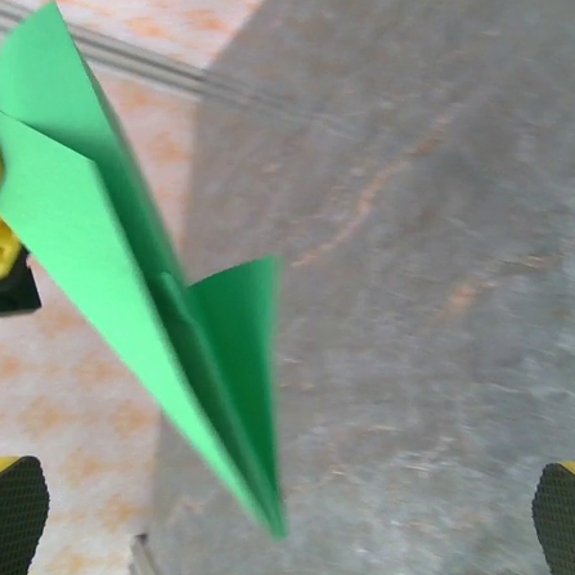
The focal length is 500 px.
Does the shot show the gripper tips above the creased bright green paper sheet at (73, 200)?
no
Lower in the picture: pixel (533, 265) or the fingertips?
the fingertips
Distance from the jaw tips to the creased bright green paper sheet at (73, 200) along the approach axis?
0.090 metres
